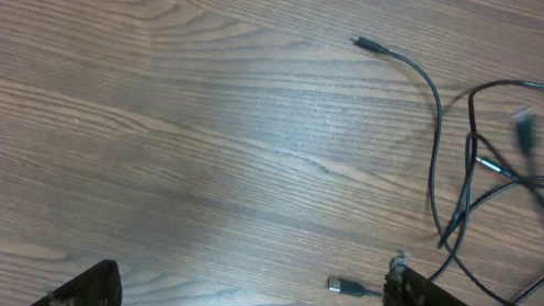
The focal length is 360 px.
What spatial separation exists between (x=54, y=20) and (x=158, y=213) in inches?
8.96

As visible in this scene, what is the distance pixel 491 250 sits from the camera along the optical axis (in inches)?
16.90

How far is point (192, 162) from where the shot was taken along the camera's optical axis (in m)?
0.38

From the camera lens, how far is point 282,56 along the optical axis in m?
0.39

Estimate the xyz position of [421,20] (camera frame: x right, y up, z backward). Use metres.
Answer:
(0.167, 0.149, -0.405)

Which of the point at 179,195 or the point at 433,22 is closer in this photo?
the point at 179,195

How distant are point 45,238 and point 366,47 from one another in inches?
15.86

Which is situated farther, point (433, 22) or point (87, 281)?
point (433, 22)

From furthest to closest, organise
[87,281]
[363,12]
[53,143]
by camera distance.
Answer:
[363,12]
[53,143]
[87,281]

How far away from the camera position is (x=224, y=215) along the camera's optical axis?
38.7 cm

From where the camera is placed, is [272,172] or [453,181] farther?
[453,181]

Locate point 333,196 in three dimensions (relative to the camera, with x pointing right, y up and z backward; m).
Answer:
(0.069, -0.049, -0.402)

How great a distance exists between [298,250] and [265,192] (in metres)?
0.08

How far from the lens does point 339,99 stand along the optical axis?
397 mm

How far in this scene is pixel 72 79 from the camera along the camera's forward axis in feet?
1.18

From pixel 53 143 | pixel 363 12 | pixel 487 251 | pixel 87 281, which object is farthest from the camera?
pixel 487 251

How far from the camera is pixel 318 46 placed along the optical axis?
1.284 feet

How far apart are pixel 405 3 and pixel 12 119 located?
0.44 m

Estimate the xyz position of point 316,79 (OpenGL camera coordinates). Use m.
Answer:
(0.048, 0.080, -0.393)

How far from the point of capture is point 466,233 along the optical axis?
42.4 centimetres

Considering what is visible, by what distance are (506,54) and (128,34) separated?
42.3 cm

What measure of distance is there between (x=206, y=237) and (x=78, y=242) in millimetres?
136

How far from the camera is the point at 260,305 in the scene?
397 mm
